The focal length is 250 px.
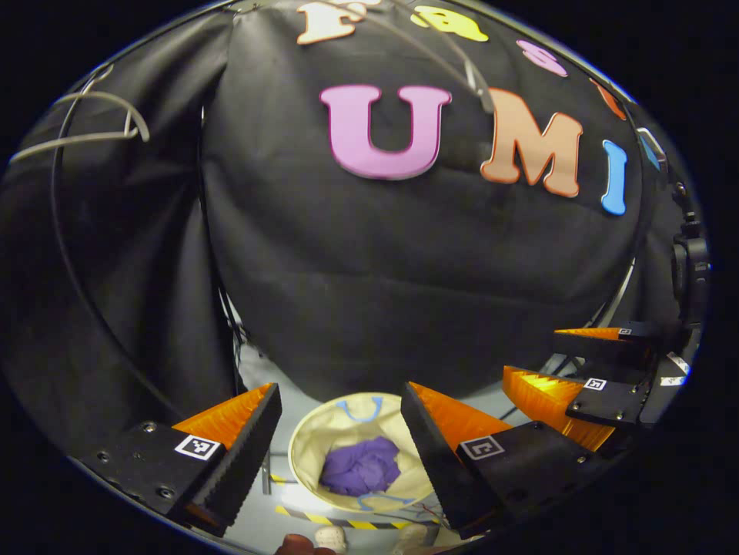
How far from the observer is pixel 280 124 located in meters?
0.425

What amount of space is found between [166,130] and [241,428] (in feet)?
2.171

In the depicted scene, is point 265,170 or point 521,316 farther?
point 521,316

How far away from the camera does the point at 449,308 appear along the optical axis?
581 mm

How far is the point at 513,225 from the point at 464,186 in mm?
152

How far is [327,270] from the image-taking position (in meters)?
0.547

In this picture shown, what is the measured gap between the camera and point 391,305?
581 mm

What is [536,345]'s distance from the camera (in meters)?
0.606

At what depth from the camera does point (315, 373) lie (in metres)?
0.724

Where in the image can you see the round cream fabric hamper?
(312,439)

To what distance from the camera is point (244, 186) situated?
485mm

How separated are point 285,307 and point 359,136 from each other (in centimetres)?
49.3

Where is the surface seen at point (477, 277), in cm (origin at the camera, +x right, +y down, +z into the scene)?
(25.3, -0.2, 53.7)

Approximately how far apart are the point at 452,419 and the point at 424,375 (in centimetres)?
69.5

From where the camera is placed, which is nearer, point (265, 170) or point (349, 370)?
point (265, 170)

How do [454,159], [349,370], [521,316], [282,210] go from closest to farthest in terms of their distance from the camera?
[454,159], [282,210], [521,316], [349,370]

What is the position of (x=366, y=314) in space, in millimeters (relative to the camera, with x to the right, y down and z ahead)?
(-8, 101, 594)

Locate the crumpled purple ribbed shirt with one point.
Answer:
[361,466]

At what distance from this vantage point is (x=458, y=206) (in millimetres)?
471
